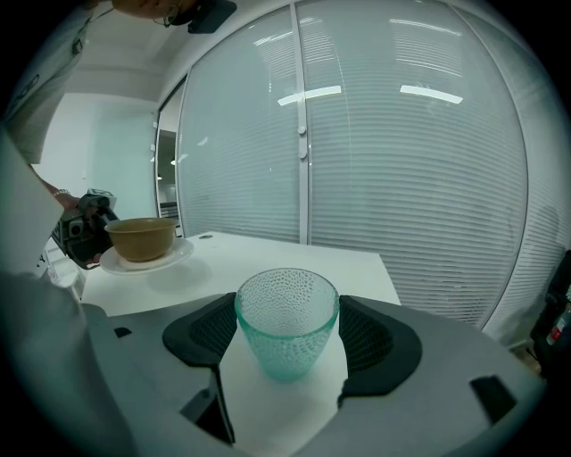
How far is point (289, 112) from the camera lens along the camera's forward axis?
19.53 inches

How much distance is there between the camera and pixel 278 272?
10.5cm

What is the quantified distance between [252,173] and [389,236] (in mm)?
662

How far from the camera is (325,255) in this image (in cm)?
40.4

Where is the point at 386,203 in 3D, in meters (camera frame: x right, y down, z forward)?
(0.359, -0.085, 0.413)

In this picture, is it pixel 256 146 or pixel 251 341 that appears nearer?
pixel 251 341

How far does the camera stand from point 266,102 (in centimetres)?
52.5

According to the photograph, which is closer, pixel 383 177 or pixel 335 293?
pixel 335 293

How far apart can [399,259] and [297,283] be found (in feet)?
1.761

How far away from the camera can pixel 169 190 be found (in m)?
1.957

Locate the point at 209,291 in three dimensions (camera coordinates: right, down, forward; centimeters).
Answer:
(-15.8, 13.3, 23.9)

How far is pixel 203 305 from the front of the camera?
0.209ft

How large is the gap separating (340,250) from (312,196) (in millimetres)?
237

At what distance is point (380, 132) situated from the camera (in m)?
0.367

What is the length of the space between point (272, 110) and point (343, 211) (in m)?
0.572

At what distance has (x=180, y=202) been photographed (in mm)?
1011

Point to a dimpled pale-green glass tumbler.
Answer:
[288,312]
